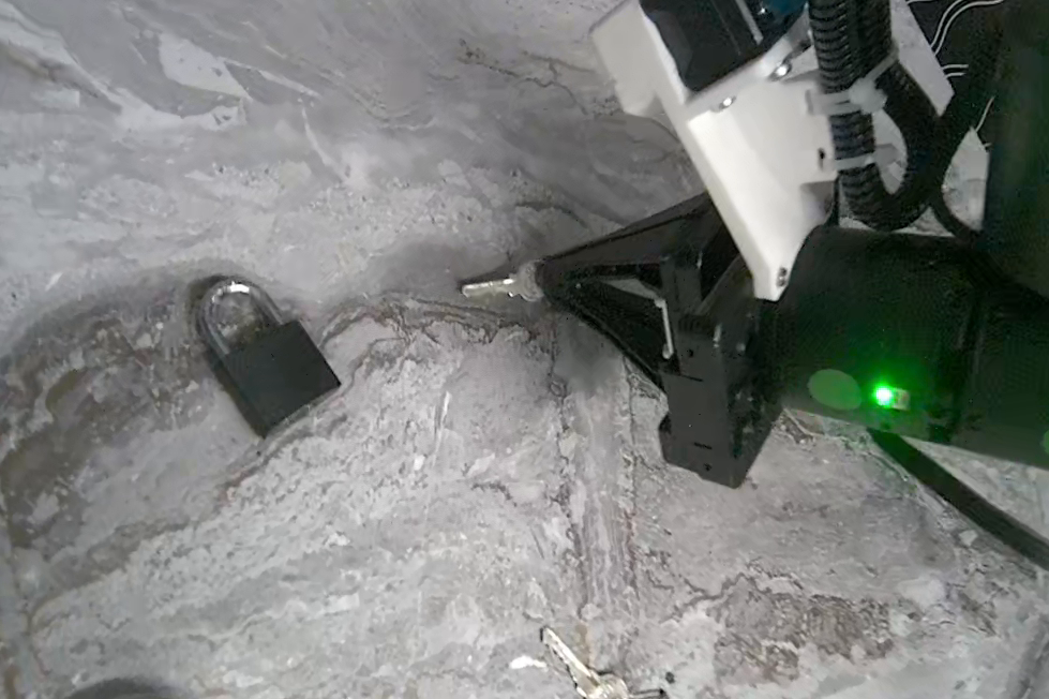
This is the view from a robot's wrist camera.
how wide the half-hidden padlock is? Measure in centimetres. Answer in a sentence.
The half-hidden padlock is roughly 3.0 centimeters across.
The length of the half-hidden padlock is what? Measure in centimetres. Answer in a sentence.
In real life, the half-hidden padlock is about 5.4 centimeters long.
